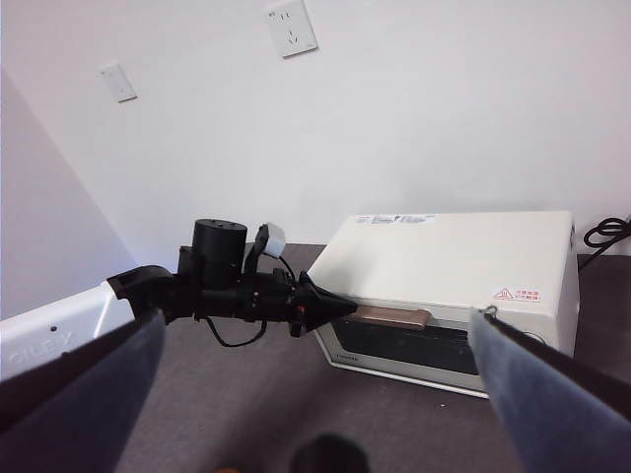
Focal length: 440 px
So how far away from us is the oven at (x=463, y=261) in this picture? Answer in a sentence.
The oven at (x=463, y=261) lies at roughly 60.6 centimetres from the camera.

Which one is more distant from the lens: the surface at (x=569, y=290) or the surface at (x=41, y=125)? Answer in a sentence.
Of the surface at (x=569, y=290) and the surface at (x=41, y=125), the one with the larger depth is the surface at (x=41, y=125).

Out of the surface at (x=128, y=237) and the surface at (x=249, y=63), which is closer in? Answer in a sentence.
Of the surface at (x=128, y=237) and the surface at (x=249, y=63), the one in front from the camera's view is the surface at (x=249, y=63).

depth from camera for the surface at (x=19, y=151)
Answer in a sentence.
The distance between the lens and the surface at (x=19, y=151) is 134.3 centimetres.

Which is further off, the surface at (x=35, y=192) or the surface at (x=195, y=445)? Answer in a sentence.
In terms of distance to the camera, between the surface at (x=35, y=192) and the surface at (x=195, y=445) the larger belongs to the surface at (x=35, y=192).

Tell me how far it is between the oven at (x=463, y=261) and the surface at (x=41, y=125). Answer in a sentence.
The vector from the oven at (x=463, y=261) to the surface at (x=41, y=125) has a length of 139.2 centimetres.

